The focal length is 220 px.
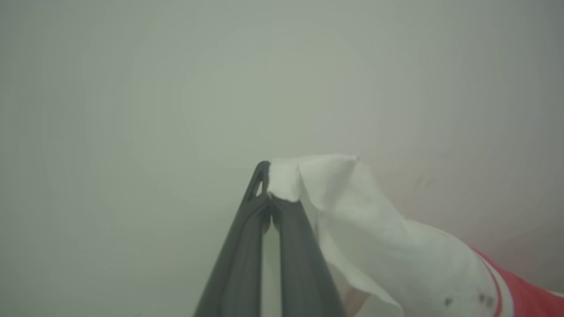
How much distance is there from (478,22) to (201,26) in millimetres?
262

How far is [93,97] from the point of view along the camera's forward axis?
0.215m

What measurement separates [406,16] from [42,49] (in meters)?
0.361

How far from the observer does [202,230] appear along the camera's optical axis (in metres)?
0.241

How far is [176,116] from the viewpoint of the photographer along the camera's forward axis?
0.217m

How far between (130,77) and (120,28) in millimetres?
47

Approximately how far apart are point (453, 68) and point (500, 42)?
0.053 metres

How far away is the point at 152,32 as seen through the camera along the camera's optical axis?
0.204 meters

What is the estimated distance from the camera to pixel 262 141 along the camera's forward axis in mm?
220

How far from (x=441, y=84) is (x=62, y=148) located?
1.309 feet

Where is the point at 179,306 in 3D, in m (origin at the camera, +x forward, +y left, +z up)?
(0.264, 0.126, -0.194)

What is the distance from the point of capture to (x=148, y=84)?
21.2 centimetres

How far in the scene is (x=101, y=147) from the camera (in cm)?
22.5

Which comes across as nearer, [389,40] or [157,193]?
[389,40]

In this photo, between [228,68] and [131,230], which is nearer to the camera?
[228,68]

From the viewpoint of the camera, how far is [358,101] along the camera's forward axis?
0.691ft

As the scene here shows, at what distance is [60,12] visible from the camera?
7.93 inches

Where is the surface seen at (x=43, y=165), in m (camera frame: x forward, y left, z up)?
(0.231, 0.267, -0.015)

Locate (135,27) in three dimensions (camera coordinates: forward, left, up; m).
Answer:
(0.203, 0.140, 0.121)

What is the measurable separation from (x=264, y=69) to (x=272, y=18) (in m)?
0.047
